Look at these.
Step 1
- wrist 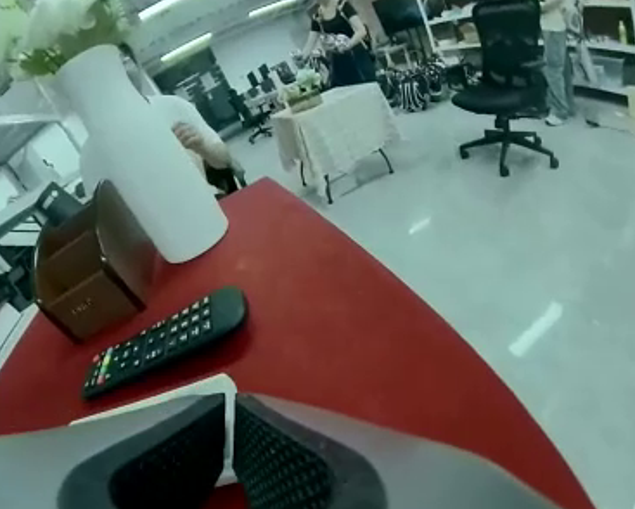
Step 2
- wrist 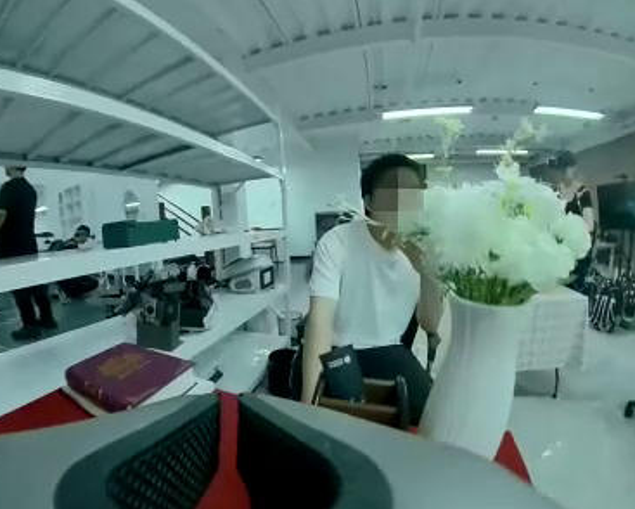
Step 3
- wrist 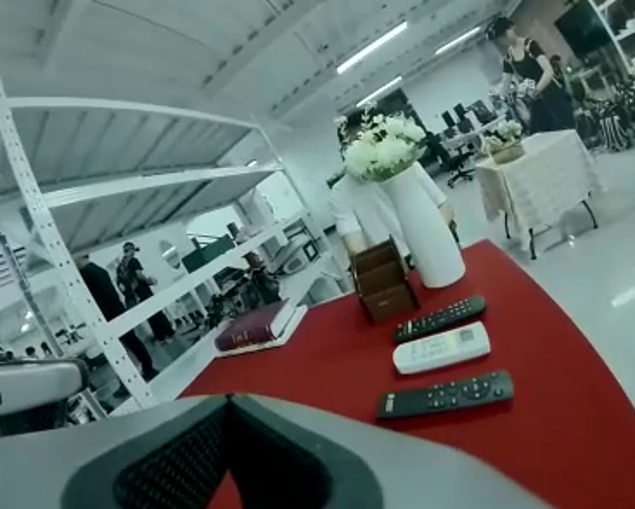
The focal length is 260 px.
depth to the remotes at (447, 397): 28.2 centimeters
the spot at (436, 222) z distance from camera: 52.4 centimeters
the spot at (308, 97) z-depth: 428.7 centimeters
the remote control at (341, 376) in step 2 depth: 30.3 centimeters
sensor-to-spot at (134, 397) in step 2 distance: 29.8 centimeters
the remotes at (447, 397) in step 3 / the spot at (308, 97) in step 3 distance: 492.5 centimeters
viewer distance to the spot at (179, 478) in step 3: 5.5 centimeters
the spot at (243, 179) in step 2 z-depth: 189.9 centimeters
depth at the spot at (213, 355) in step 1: 15.9 centimeters
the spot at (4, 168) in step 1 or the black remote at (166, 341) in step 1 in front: The black remote at (166, 341) in step 1
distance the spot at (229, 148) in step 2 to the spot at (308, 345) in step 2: 93.8 centimeters
